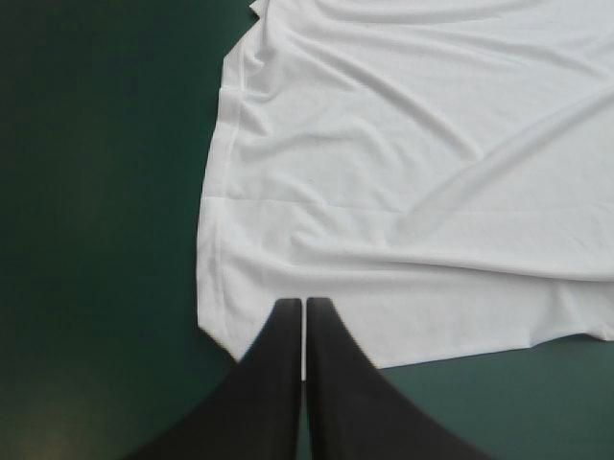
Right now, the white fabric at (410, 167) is 13.3 inches from the gripper tips.
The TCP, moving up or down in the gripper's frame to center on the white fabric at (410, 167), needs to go 1.9 inches down.
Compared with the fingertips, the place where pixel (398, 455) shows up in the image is lower.
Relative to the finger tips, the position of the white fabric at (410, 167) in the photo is higher.
